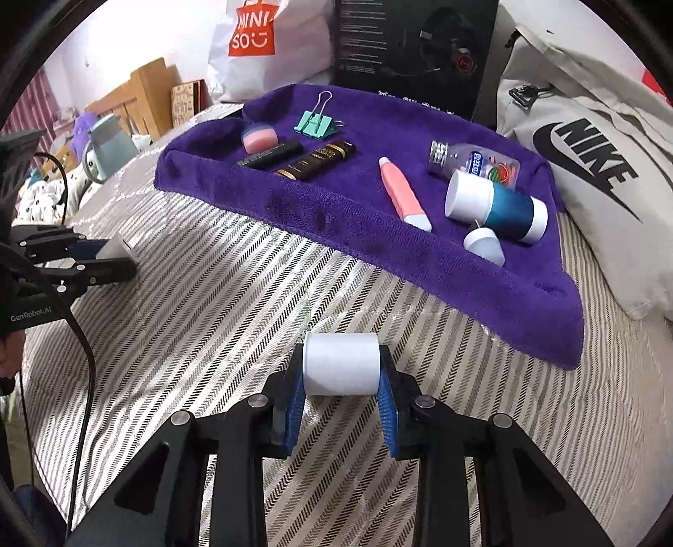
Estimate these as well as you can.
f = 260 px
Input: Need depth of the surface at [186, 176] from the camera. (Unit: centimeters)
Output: The surface at [186, 176] sits about 18.5 cm away.
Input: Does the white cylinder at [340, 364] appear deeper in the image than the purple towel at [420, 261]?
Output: no
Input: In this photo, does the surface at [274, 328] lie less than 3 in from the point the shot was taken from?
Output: no
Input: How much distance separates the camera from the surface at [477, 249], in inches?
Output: Roughly 5.5 in.
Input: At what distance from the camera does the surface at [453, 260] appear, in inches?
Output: The surface at [453, 260] sits about 4.7 in away.
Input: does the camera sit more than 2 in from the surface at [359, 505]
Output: yes
